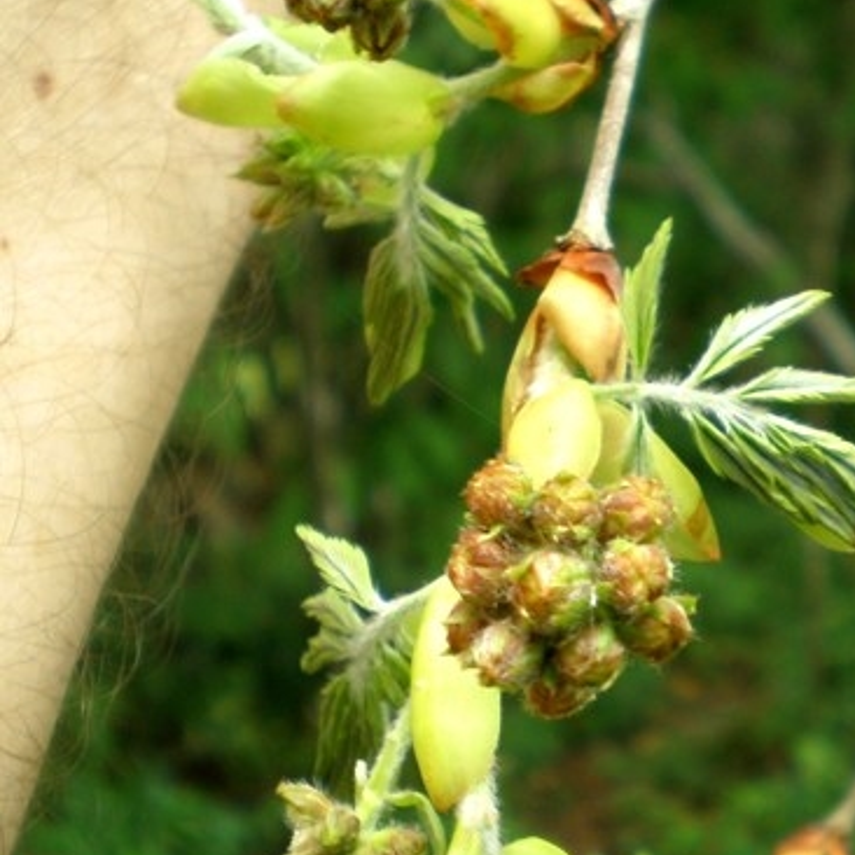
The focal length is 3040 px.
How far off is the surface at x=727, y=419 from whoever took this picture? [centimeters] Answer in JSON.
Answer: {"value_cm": 33.6}
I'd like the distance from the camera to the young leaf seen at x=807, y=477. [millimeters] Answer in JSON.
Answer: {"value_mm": 336}
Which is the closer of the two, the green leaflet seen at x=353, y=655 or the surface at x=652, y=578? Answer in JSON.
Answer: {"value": "surface at x=652, y=578"}
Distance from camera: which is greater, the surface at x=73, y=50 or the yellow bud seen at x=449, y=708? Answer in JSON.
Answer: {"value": "surface at x=73, y=50"}
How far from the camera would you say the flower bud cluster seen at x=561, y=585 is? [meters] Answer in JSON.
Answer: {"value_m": 0.298}
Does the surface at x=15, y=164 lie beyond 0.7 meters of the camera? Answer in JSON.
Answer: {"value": false}
